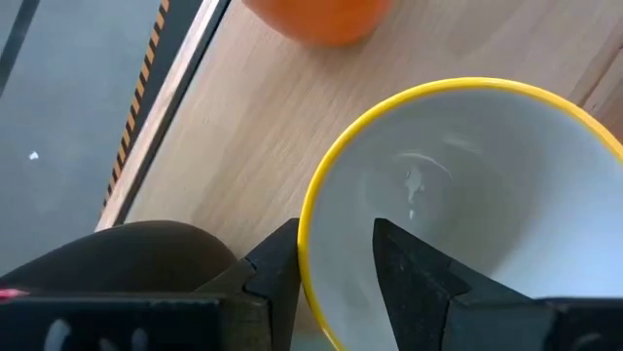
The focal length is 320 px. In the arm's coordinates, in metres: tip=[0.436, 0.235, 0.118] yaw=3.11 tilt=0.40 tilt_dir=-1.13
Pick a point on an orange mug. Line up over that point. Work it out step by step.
Orange mug: pixel (329, 22)
Going straight down, the gripper lands at: (343, 231)
Offset right in the picture ≈ -0.008 m
Offset up in the picture ≈ 0.084 m
Picture right, in the arm's axes = (cos(yaw), sin(yaw)) = (cos(3.11), sin(3.11)) = (-1.000, 0.032)
Picture up, in the arm's axes = (-sin(yaw), cos(yaw)) = (-0.032, -1.000)
Move = offset right × picture right + offset up × picture up = -0.008 × (-1.000, 0.032) + 0.084 × (-0.032, -1.000) = (0.005, -0.084) m
Target = tip + move = (0.436, 0.235) + (0.005, -0.084) = (0.441, 0.151) m
Length of the move = √(0.005² + (-0.084)²) = 0.084 m
Lined up before the move (within 0.02 m)? 0.084 ≥ 0.02, so no
